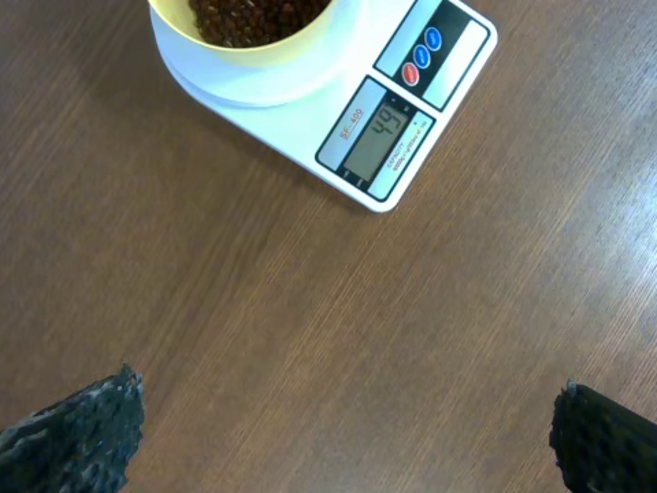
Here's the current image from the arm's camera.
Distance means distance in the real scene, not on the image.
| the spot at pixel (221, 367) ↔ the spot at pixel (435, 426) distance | 15.1 cm |
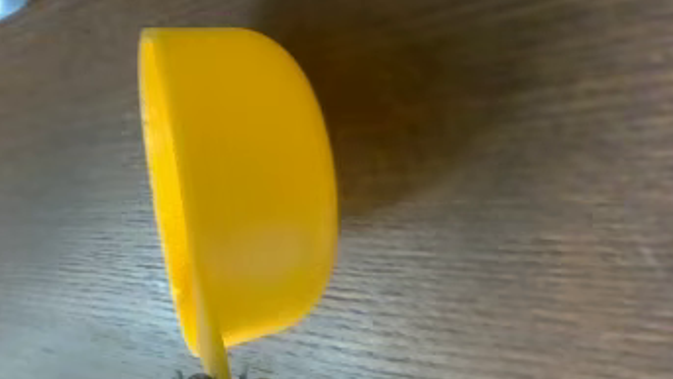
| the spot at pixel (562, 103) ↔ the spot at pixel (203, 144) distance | 6.3 cm |
